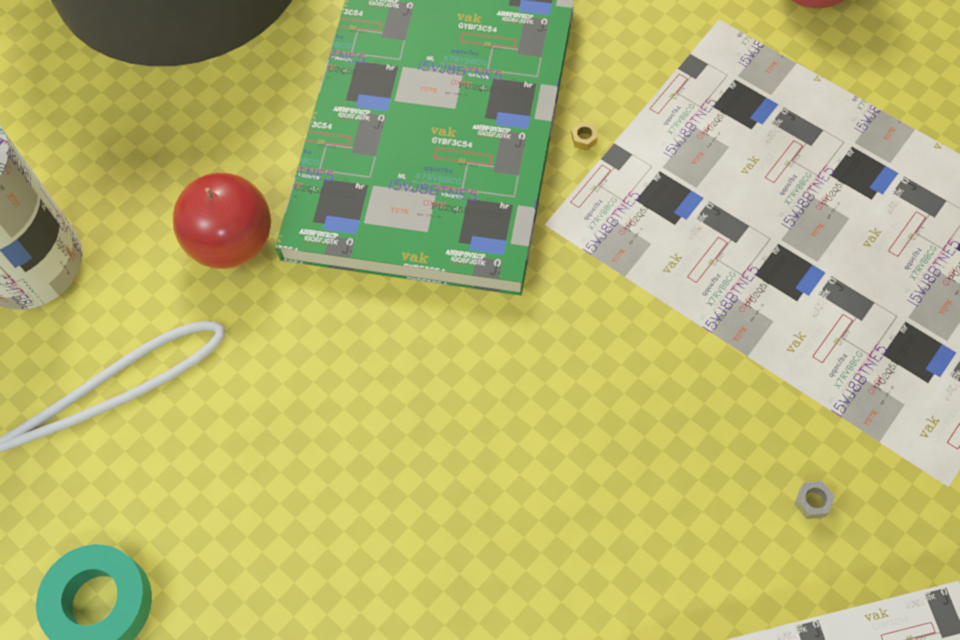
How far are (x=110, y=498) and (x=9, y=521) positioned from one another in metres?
0.061

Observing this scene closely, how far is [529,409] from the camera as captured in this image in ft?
2.394

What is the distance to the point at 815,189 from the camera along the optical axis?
787mm

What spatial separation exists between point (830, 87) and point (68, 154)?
0.531 metres

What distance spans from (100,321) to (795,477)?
0.448 metres

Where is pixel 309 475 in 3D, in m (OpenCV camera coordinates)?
(-0.103, 0.094, 0.717)

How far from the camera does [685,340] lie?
745 mm

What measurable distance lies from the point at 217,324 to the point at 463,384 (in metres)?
0.163

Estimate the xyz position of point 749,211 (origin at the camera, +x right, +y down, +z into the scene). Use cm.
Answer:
(17.8, -7.2, 78.2)

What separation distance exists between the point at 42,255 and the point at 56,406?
0.094m

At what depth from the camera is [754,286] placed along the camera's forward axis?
0.759 meters

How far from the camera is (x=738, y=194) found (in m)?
0.788

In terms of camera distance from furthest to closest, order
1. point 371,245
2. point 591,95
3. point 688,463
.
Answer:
point 591,95 > point 371,245 > point 688,463

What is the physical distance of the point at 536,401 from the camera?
732 millimetres

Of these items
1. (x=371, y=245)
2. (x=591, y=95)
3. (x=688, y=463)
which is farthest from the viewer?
(x=591, y=95)

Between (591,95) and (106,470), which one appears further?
(591,95)

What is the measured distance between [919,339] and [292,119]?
442 millimetres

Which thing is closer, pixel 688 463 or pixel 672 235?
pixel 688 463

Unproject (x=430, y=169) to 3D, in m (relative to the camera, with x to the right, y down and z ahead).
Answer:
(-0.033, -0.100, 0.782)

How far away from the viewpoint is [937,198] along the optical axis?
78.1 centimetres

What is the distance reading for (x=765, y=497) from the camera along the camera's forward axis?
0.701 metres

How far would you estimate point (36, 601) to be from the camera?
0.672 metres
